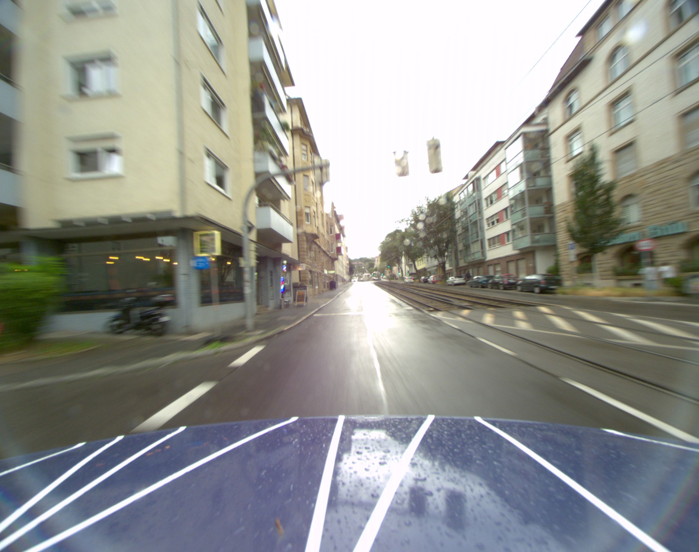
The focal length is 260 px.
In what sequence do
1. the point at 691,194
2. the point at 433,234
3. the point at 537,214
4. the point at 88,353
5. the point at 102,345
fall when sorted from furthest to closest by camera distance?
the point at 433,234 → the point at 537,214 → the point at 691,194 → the point at 102,345 → the point at 88,353

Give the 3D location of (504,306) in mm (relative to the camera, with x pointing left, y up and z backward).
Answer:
(-8917, -1752, -15512)

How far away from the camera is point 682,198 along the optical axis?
49.2 ft

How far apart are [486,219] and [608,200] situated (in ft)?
72.0

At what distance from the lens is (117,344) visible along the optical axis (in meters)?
7.31

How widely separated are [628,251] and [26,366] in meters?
29.1

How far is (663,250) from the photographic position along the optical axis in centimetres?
1599

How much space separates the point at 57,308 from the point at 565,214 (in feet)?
102

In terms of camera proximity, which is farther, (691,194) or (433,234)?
(433,234)

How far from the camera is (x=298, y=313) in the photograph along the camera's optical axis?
14.4m

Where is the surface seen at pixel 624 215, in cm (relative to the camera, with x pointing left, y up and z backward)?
(-1855, 406, -1856)

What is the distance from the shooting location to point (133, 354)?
21.0ft

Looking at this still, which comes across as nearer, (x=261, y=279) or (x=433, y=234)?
(x=261, y=279)

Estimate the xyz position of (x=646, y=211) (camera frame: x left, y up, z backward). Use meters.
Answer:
(-18.12, 3.93, -16.85)

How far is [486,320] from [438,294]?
1803 cm

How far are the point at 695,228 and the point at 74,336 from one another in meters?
28.0

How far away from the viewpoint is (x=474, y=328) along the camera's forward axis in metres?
9.01

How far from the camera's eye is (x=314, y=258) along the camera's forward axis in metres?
30.5

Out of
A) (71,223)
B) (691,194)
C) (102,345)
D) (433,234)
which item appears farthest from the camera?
(433,234)

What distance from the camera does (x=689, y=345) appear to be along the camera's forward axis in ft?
19.3

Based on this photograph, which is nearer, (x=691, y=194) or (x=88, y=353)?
(x=88, y=353)

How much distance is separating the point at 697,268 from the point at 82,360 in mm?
25882

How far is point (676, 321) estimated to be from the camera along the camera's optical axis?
8684 millimetres
